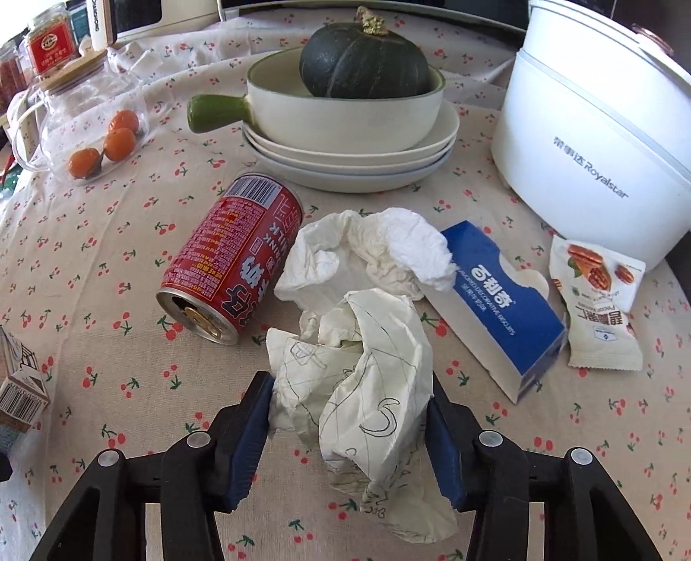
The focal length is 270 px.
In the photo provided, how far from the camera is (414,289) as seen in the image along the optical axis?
166mm

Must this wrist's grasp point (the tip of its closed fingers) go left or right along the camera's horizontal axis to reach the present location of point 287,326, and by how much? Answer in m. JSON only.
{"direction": "left", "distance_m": 0.031}

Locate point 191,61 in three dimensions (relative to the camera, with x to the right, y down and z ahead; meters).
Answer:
(-0.194, -0.291, 0.278)

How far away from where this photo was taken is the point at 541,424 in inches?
5.14

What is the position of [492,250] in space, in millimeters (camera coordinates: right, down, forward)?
(85, -22, 161)

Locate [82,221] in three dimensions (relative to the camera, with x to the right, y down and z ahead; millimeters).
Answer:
(-246, -64, 208)

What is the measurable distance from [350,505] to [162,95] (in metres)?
0.44

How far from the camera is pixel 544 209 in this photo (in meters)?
0.20

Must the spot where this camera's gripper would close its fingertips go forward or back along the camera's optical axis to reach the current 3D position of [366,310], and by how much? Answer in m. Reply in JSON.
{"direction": "back", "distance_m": 0.029}

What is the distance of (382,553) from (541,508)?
85mm

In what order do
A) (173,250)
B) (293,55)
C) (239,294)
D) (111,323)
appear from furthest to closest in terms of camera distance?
1. (293,55)
2. (173,250)
3. (111,323)
4. (239,294)

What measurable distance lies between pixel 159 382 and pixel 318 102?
0.18 m

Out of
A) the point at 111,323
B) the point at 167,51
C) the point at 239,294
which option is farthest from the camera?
the point at 167,51

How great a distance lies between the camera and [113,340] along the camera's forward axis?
0.494 feet

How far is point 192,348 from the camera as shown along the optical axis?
15.3cm

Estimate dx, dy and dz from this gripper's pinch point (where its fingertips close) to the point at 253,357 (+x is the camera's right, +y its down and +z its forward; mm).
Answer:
(-48, -2, 23)

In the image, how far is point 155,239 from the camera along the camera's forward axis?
196 mm

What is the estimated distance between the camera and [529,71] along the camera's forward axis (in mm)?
160

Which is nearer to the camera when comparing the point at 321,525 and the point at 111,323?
the point at 321,525

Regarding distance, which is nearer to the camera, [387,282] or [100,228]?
[387,282]

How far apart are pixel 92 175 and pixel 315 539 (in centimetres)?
37.5

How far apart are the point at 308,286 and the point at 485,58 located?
0.39m

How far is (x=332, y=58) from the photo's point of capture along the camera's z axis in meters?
0.17

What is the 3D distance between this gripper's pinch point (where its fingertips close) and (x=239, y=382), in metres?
0.06

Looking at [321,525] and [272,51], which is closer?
[321,525]

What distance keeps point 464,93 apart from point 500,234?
0.802ft

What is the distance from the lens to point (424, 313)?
0.17 m
